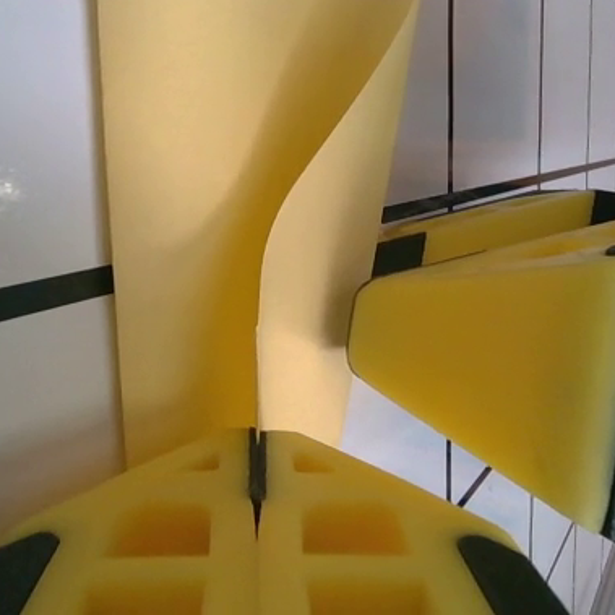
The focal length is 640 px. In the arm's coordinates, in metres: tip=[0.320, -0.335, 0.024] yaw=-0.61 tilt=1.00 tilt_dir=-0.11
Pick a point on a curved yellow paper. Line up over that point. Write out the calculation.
Curved yellow paper: pixel (253, 80)
Where the gripper would land: (201, 446)
Error right in the picture ~ 0.009 m
Error up in the picture ~ 0.057 m
Picture right, in the arm's axes = (cos(yaw), sin(yaw)) = (cos(-0.61), sin(-0.61)) = (0.820, -0.573)
Picture up, in the arm's axes = (-sin(yaw), cos(yaw)) = (0.573, 0.820)
Move = error right * picture right + error up * picture up = 0.009 * (0.820, -0.573) + 0.057 * (0.573, 0.820) = (0.040, 0.042) m
New position = tip + move = (0.320, -0.335) + (0.040, 0.042) = (0.360, -0.293) m
Distance to move = sqrt(0.040**2 + 0.042**2) = 0.058 m
Lined up to begin with (within 0.02 m)? 0.058 >= 0.02, so no
